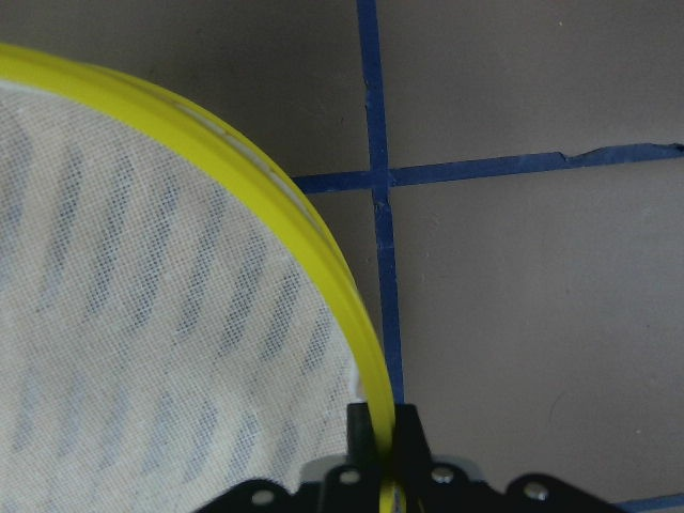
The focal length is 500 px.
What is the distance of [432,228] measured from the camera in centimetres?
28.2

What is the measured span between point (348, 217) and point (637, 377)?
20.9 cm

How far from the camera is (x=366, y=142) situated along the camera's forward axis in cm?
26.9

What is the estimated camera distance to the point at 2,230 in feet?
0.486

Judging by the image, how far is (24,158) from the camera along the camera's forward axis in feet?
0.461

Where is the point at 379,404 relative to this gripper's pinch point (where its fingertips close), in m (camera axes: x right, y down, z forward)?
(-0.002, -0.016, -0.020)

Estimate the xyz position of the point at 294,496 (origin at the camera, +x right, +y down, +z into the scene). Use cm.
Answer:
(-1.1, 5.5, 11.5)

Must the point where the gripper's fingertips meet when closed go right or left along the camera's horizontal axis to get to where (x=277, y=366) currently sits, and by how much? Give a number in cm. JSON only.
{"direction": "left", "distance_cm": 3.4}

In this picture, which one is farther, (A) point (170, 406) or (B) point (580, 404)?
(B) point (580, 404)

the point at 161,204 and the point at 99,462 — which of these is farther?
the point at 99,462

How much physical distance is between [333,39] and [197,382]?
7.25 inches

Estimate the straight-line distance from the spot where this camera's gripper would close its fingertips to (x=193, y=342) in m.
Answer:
0.068

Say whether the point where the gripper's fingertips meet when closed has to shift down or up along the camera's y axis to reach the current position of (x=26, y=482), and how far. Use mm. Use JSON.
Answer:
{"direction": "down", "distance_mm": 21}

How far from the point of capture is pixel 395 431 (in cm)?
14.1

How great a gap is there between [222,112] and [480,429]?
24.3cm

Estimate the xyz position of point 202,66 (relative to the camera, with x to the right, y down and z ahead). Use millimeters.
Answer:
(-73, -98, 256)

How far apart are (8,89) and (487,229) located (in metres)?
0.232

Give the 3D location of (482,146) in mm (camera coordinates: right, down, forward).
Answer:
(76, -60, 273)

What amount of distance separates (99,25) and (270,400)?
0.208 m

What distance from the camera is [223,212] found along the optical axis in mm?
150

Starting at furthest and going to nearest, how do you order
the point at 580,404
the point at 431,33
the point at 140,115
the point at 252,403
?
the point at 580,404 → the point at 431,33 → the point at 252,403 → the point at 140,115

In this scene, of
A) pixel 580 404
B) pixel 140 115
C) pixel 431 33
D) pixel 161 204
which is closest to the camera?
pixel 140 115

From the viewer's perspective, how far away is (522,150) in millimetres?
275

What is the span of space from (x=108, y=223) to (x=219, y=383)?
0.062m

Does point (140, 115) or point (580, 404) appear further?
point (580, 404)

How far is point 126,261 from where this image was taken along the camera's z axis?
0.153 meters

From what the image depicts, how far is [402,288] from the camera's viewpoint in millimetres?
289
